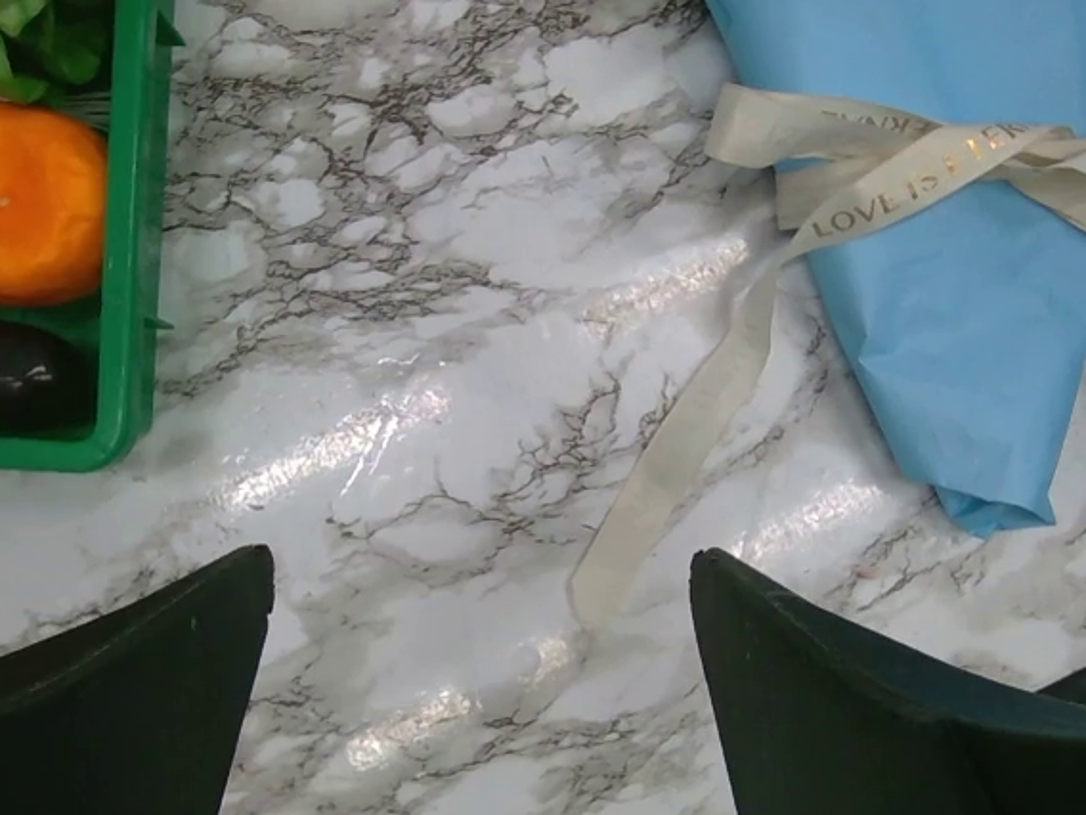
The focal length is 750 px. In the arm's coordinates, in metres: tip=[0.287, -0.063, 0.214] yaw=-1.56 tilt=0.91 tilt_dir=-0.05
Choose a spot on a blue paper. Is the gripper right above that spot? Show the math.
Blue paper: pixel (960, 307)
Going straight down, the gripper lands at: (466, 523)
Gap right in the image ≈ 0.216 m
Gap up in the image ≈ 0.095 m
Image right, in the arm's axes = (cos(yaw), sin(yaw)) = (cos(-1.56), sin(-1.56)) = (0.011, -1.000)
Image up, in the arm's axes = (-sin(yaw), cos(yaw)) = (1.000, 0.011)
Move = gap right · image right + gap up · image up = 0.216 · (0.011, -1.000) + 0.095 · (1.000, 0.011) = (0.097, -0.215) m
Goal = tip + move = (0.287, -0.063) + (0.097, -0.215) = (0.384, -0.278) m
Distance to move = √(0.097² + (-0.215)²) = 0.236 m
Lined up (within 0.02 m)? 0.236 ≥ 0.02, so no
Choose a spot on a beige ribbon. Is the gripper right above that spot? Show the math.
Beige ribbon: pixel (893, 161)
Going straight down, the gripper lands at: (466, 523)
Gap right in the image ≈ 0.169 m
Gap up in the image ≈ 0.145 m
Image right, in the arm's axes = (cos(yaw), sin(yaw)) = (cos(-1.56), sin(-1.56)) = (0.011, -1.000)
Image up, in the arm's axes = (-sin(yaw), cos(yaw)) = (1.000, 0.011)
Move = gap right · image right + gap up · image up = 0.169 · (0.011, -1.000) + 0.145 · (1.000, 0.011) = (0.147, -0.167) m
Goal = tip + move = (0.287, -0.063) + (0.147, -0.167) = (0.434, -0.230) m
Distance to move = √(0.147² + (-0.167)²) = 0.222 m
Lined up (within 0.02 m)? 0.222 ≥ 0.02, so no
